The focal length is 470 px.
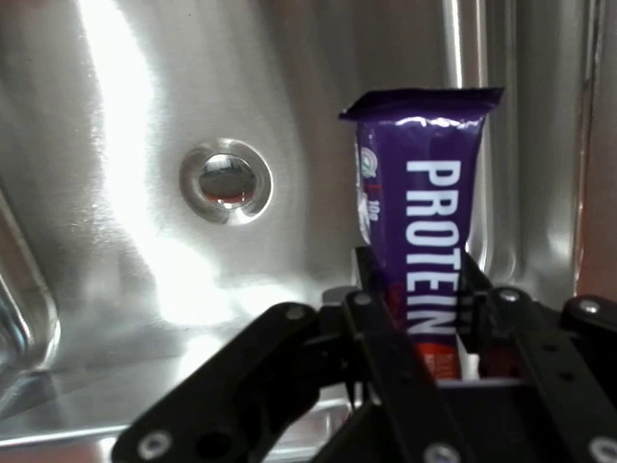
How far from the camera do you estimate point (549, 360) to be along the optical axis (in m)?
0.091

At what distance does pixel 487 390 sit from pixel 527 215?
22.2cm

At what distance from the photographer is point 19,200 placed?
0.359 meters

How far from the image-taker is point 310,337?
12.0 centimetres

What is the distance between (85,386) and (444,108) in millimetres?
344

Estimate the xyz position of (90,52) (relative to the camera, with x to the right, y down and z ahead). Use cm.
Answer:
(-14.5, -11.9, 31.6)

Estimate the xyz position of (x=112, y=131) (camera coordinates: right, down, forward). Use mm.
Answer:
(-140, -72, 340)

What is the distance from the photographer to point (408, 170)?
13.1 cm

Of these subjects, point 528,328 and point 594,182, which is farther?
point 594,182

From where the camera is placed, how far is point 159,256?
0.380 meters

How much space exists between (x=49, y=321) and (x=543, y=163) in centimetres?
38.0

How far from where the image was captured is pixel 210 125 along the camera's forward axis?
0.336 metres

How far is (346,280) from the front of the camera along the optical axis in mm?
373

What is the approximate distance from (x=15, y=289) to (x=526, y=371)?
38.7 cm

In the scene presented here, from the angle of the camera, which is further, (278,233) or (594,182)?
(278,233)

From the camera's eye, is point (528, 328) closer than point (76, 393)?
Yes

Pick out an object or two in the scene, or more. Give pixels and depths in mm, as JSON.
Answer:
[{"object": "chocolate bar", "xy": [422, 193], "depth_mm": 133}]

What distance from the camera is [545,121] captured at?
24.7cm
